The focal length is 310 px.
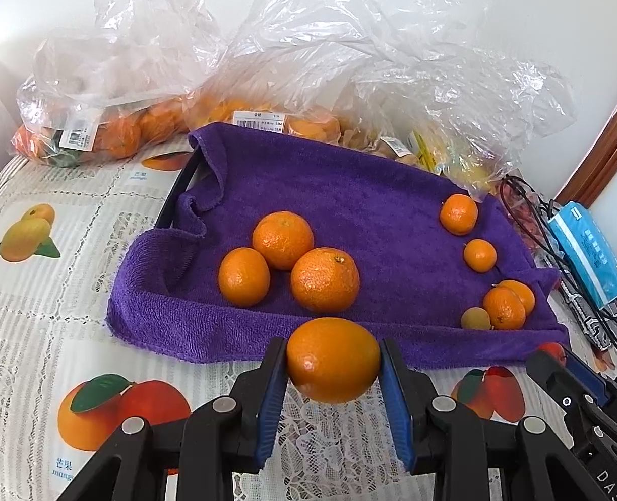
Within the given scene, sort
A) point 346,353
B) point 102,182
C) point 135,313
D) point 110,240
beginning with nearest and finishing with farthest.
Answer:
point 346,353, point 135,313, point 110,240, point 102,182

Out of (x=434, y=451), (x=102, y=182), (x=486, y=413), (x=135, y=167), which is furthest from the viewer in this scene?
(x=135, y=167)

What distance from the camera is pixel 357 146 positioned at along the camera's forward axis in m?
0.318

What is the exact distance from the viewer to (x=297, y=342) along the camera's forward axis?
4.07 inches

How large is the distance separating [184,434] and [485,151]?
0.294m

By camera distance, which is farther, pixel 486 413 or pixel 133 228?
pixel 133 228

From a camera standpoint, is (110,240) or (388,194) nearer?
(110,240)

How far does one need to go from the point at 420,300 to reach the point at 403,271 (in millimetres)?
29

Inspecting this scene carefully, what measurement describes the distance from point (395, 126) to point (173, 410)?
0.338 m

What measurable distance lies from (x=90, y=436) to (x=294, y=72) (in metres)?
0.310

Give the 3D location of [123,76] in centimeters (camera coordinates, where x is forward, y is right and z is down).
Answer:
(18.1, -14.5, -13.5)

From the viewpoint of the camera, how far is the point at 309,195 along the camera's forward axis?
28.8cm

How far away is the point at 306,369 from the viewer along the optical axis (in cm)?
9.8

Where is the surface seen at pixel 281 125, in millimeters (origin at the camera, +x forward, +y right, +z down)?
(300, -29, -128)

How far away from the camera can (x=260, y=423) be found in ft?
0.231

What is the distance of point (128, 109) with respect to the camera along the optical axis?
20.3cm

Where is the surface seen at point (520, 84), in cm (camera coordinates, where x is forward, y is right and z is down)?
(16.5, 15.1, -12.6)

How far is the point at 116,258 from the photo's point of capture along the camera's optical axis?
190mm

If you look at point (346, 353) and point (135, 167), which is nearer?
point (346, 353)

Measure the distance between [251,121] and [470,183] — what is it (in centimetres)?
22.8

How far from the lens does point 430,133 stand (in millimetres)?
299

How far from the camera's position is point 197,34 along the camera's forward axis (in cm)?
17.4

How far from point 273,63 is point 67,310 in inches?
9.86
